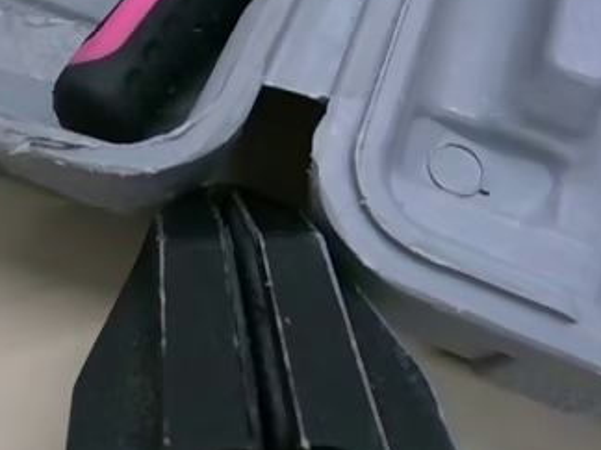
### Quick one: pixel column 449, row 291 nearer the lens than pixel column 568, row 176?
yes

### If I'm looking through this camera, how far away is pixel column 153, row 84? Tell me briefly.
It's 3.4 inches away.

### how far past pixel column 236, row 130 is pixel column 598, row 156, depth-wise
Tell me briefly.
Around 1.1 inches deeper.

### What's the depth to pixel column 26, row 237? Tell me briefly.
About 3.7 inches from the camera.

